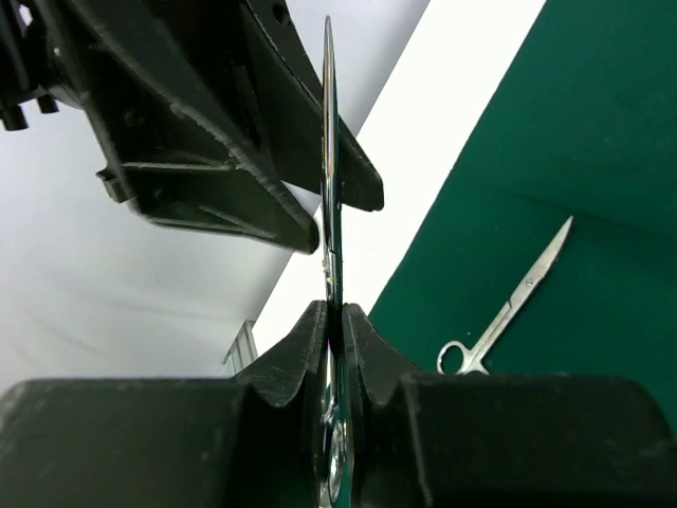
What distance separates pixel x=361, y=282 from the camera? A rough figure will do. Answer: Roughly 42 centimeters from the viewpoint.
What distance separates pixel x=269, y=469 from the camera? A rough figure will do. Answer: Roughly 4 centimeters from the viewpoint.
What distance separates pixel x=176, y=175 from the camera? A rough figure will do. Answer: Roughly 16 centimeters from the viewpoint.
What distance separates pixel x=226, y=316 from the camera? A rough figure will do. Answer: Roughly 68 centimeters from the viewpoint.
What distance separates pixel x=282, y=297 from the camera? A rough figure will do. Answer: Roughly 59 centimeters from the viewpoint.
